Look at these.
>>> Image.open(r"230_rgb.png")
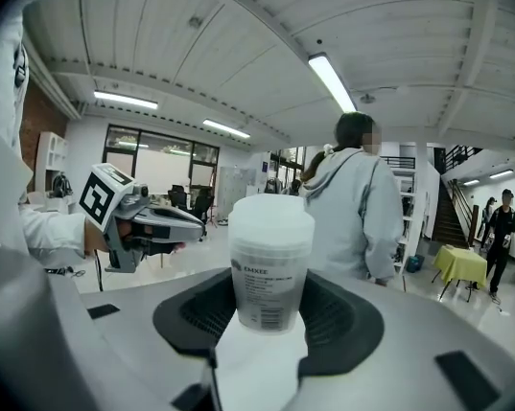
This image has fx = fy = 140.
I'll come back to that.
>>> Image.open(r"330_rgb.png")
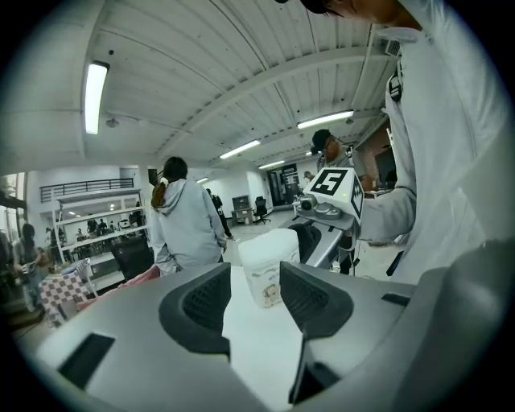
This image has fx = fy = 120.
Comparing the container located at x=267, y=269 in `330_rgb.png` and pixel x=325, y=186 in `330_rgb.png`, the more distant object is pixel x=325, y=186 in `330_rgb.png`.
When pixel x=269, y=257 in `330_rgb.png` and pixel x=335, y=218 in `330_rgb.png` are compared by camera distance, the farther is pixel x=335, y=218 in `330_rgb.png`.
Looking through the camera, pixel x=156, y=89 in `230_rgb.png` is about 1.82 m away.
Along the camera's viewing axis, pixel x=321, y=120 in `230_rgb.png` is 2.81 m out.
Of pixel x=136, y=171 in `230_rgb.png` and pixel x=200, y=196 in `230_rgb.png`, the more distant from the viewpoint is pixel x=136, y=171 in `230_rgb.png`.
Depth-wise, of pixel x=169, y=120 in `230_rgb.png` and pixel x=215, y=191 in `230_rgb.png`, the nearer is pixel x=169, y=120 in `230_rgb.png`.
